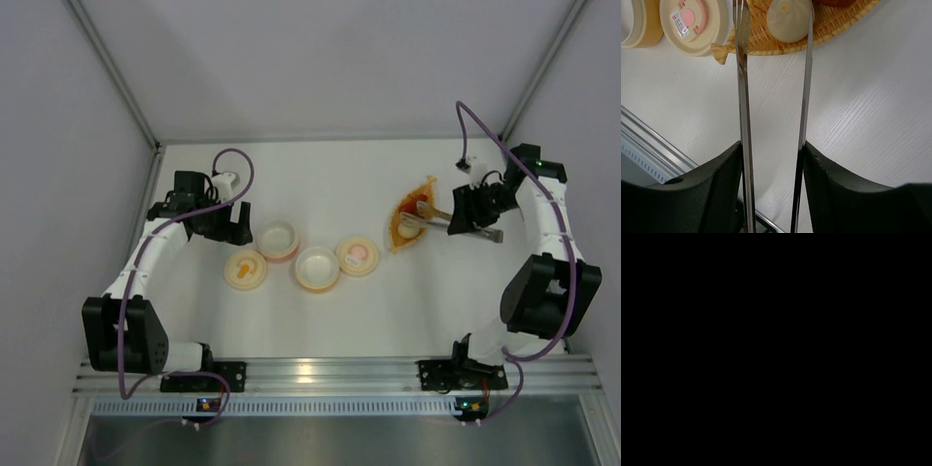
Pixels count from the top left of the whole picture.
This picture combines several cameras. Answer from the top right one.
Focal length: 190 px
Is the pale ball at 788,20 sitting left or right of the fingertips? Right.
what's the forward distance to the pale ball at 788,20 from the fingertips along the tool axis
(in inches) Around 5.7 inches.
